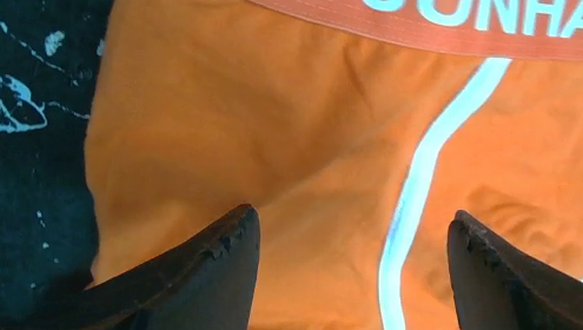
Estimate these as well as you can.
Which is nearer in depth, the spot at pixel column 517, row 277 or the spot at pixel column 128, row 151?

The spot at pixel column 517, row 277

Find the real distance, not the image one, between the spot at pixel column 246, row 202 and the spot at pixel column 108, row 270.

50 mm

What's the range from the camera to the spot at pixel column 389, row 222?

187 mm

How far from the spot at pixel column 389, row 222 is the spot at pixel column 128, row 151?

93 mm

Check whether the distance from the camera to the spot at pixel column 246, row 202 is below 81 mm. Write 1 for yes and 0 for no.

0

Need the farther of the spot at pixel column 92, row 232 and the spot at pixel column 216, row 256 from the camera.

The spot at pixel column 92, row 232

Depth to the spot at pixel column 108, row 270, please.

176 mm

